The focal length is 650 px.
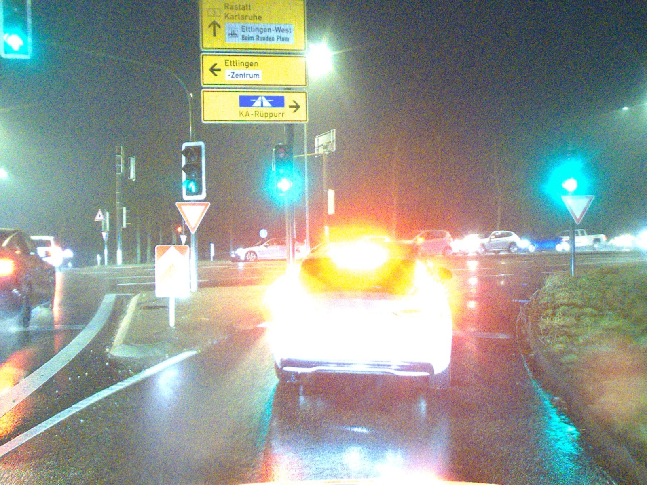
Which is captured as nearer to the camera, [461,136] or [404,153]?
[404,153]

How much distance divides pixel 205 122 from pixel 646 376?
1140cm

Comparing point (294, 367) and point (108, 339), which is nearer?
point (294, 367)

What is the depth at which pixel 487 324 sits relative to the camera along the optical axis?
1126 centimetres

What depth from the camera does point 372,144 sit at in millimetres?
52538

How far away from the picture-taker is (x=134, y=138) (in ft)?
207

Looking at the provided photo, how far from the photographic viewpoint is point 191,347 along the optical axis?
9036mm

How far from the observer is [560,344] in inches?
318

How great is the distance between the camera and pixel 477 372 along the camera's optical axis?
24.6 ft

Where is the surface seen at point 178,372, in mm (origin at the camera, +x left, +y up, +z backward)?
(1636, -1396, -7434)

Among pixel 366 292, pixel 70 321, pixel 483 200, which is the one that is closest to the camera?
pixel 366 292

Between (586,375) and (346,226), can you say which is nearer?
(586,375)

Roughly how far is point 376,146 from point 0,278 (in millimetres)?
41733

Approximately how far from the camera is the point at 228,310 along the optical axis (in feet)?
40.3

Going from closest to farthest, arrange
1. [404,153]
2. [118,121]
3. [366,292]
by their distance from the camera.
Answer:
[366,292] → [118,121] → [404,153]

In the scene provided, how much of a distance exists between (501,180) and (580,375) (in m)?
52.4

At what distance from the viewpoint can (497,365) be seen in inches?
306

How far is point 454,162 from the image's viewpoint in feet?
221

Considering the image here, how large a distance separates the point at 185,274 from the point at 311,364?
4.57m

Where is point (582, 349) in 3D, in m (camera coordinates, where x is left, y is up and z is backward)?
(-3.11, -1.23, -7.77)

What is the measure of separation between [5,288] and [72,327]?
1592mm

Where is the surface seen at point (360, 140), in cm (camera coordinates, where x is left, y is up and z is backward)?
(-297, 775, -5211)

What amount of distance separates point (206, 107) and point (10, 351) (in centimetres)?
729
